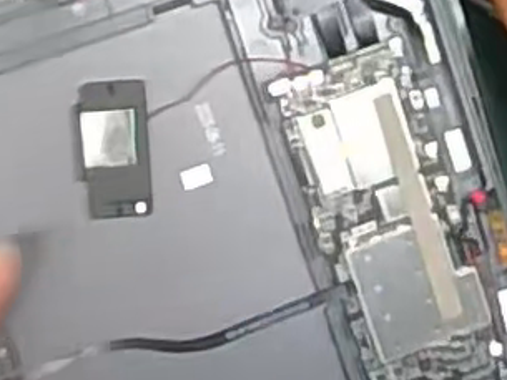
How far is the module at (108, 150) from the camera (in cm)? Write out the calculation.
Endpoints: (110, 80), (119, 219)
True size: about 4.1 cm
Size in pixels = sqrt((119 - 110)^2 + (219 - 80)^2) = 139 px
Focal length: about 1070 px
Distance from the camera = focal length * true size / size in pixels = 1070 * 4.1 / 139 = 31.6 cm
